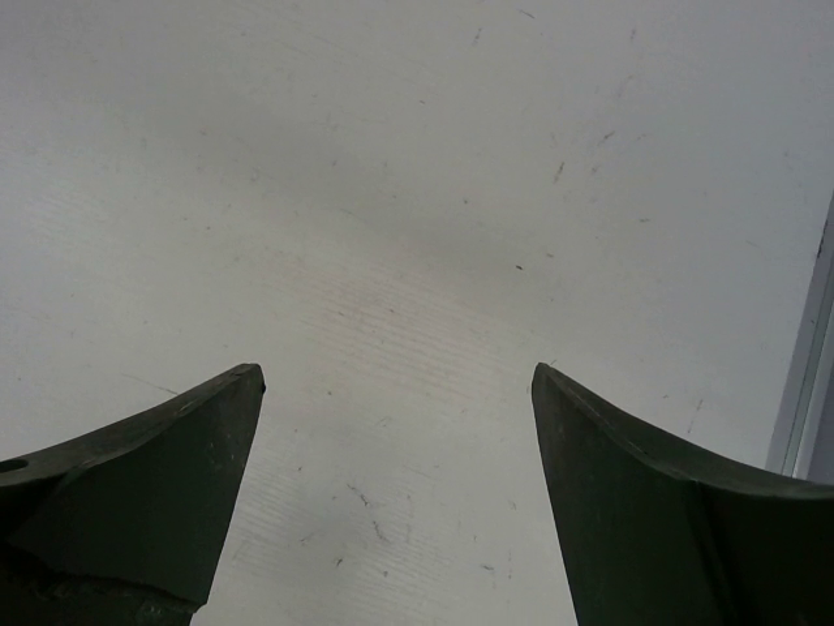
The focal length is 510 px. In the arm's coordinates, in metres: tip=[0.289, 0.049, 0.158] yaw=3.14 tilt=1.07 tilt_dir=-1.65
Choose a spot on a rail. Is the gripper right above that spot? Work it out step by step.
Rail: at (811, 354)
Where the gripper would land: (371, 395)
Gap right in the image ≈ 0.294 m
Gap up in the image ≈ 0.030 m
Image right, in the arm's axes = (cos(yaw), sin(yaw)) = (cos(3.14), sin(3.14)) = (-1.000, 0.002)
Image up, in the arm's axes = (-sin(yaw), cos(yaw)) = (-0.002, -1.000)
Move = gap right · image right + gap up · image up = 0.294 · (-1.000, 0.002) + 0.030 · (-0.002, -1.000) = (-0.294, -0.029) m
Target = tip + move = (0.289, 0.049) + (-0.294, -0.029) = (-0.005, 0.020) m
Distance to move = √((-0.294)² + (-0.029)²) = 0.295 m
Lined up (within 0.02 m)? 0.295 ≥ 0.02, so no
